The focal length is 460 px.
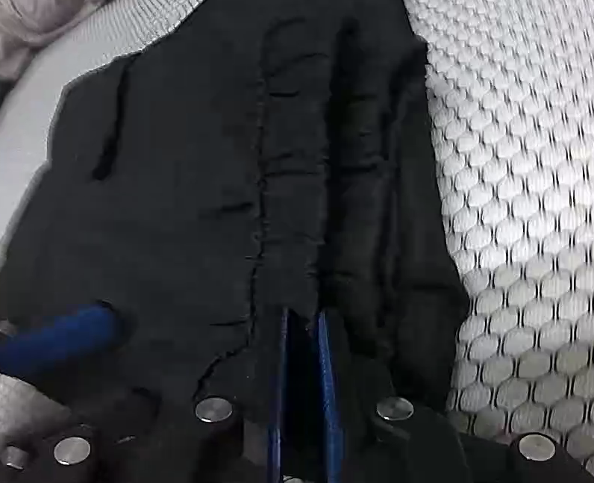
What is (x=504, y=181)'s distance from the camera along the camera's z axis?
16.0cm

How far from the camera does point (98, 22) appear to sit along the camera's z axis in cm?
65.2

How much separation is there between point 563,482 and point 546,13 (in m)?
0.211

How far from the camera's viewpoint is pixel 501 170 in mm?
163

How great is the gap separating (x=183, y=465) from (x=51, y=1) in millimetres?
900

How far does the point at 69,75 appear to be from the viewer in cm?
59.3

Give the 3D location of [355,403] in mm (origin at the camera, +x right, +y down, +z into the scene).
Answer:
(11, 31, 83)

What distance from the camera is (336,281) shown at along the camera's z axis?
0.131 metres

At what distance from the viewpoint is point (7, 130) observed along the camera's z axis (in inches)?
26.52

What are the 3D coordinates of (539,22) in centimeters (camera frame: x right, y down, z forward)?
(11.8, -10.4, 18.2)

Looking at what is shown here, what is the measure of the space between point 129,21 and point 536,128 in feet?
1.870

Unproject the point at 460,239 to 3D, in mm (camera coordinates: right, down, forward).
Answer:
(60, 0, 161)

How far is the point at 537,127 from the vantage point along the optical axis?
0.162 metres

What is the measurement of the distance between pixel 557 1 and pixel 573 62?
0.045 meters

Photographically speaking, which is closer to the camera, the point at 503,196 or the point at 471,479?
the point at 471,479

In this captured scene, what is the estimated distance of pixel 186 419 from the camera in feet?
0.248

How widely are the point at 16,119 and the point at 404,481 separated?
0.824 m

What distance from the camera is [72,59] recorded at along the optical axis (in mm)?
627

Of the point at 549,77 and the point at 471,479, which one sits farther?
the point at 549,77

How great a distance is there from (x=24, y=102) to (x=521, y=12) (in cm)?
78.8
